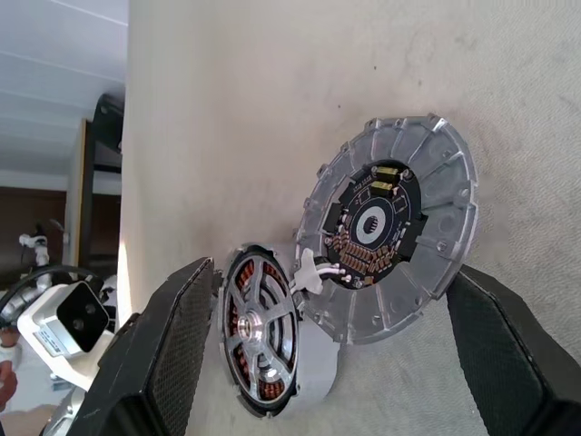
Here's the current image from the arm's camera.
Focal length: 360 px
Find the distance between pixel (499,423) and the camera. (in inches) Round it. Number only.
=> 3
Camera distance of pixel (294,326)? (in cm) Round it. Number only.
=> 16
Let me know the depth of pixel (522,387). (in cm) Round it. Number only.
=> 7
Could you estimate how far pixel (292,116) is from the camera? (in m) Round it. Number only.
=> 0.21
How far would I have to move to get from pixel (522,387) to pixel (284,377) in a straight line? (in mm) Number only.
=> 108
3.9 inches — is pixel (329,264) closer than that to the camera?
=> no
